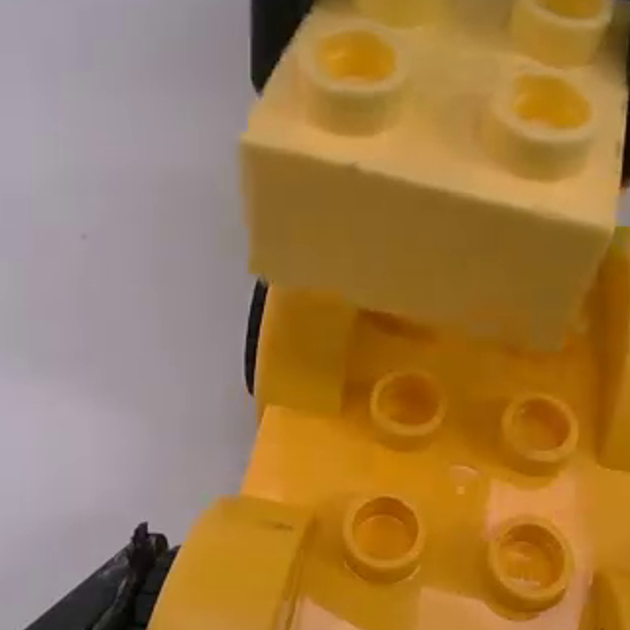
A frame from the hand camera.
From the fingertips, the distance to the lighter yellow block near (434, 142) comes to 0.055 m.
